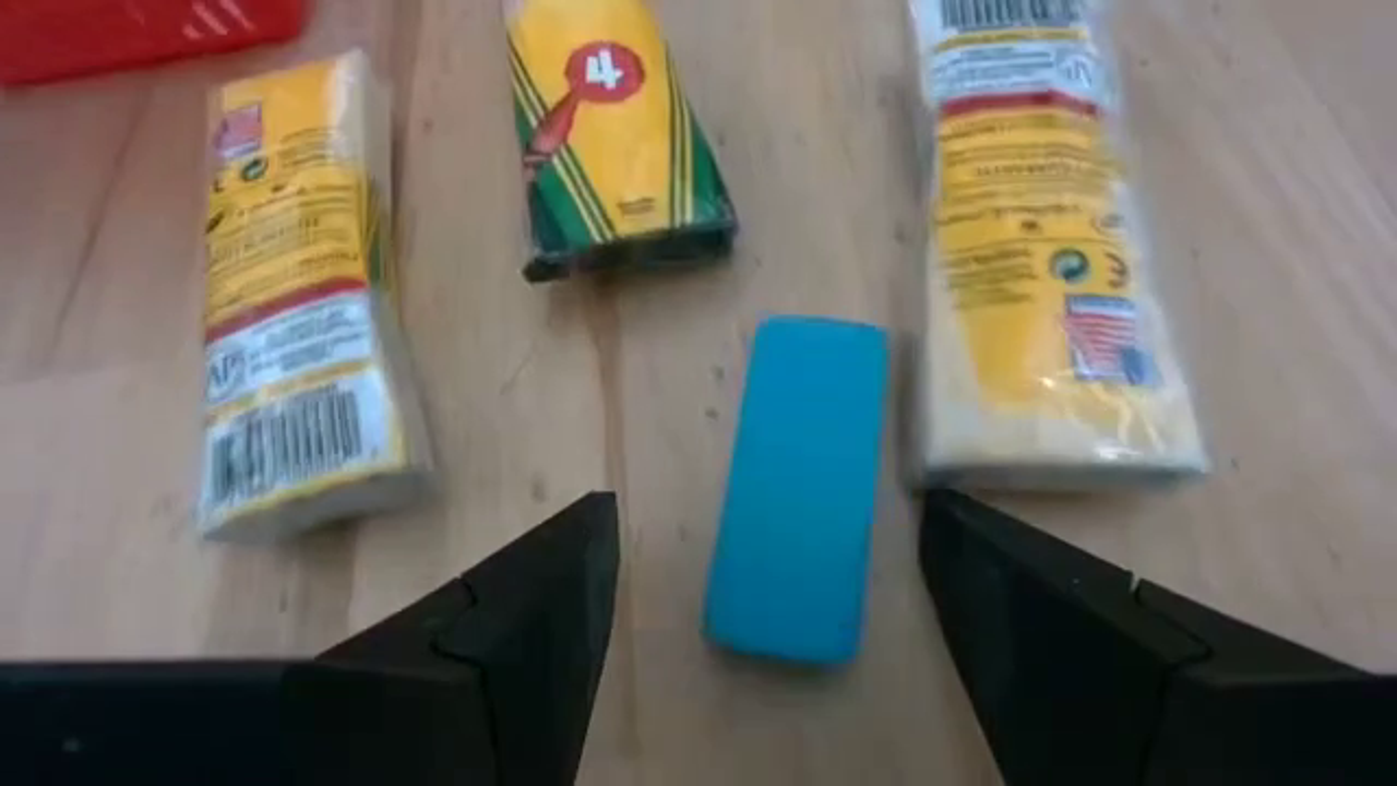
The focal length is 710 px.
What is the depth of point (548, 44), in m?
0.13
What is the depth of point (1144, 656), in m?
0.06
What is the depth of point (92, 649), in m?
0.12
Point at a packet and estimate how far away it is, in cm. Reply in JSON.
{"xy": [317, 457], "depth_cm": 11.0}
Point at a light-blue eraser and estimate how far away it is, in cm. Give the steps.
Location: (782, 610)
Edges: (778, 655), (820, 319)
Span in pixels = sqrt((820 - 778)^2 + (655 - 319)^2) = 339 px
Physical span: about 5.2 cm
Distance from the camera = focal length * physical span / span in pixels = 710 * 5.2 / 339 = 10.9 cm
